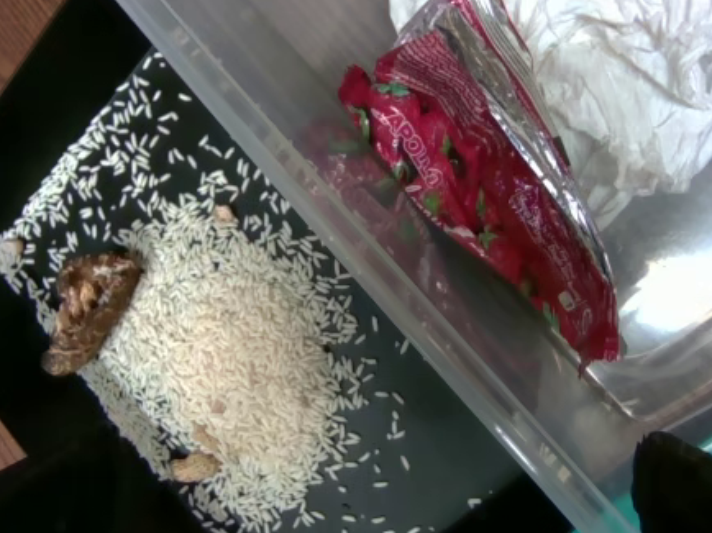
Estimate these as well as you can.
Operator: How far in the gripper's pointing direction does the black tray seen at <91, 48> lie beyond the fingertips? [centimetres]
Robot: about 17.3 centimetres
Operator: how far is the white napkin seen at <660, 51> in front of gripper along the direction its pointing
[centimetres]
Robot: about 10.5 centimetres
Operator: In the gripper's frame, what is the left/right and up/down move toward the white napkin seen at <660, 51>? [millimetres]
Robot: right 86 millimetres; up 60 millimetres
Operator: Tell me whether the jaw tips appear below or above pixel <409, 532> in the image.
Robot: above
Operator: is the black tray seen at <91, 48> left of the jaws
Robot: yes
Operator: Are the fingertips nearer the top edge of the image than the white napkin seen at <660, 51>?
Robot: no
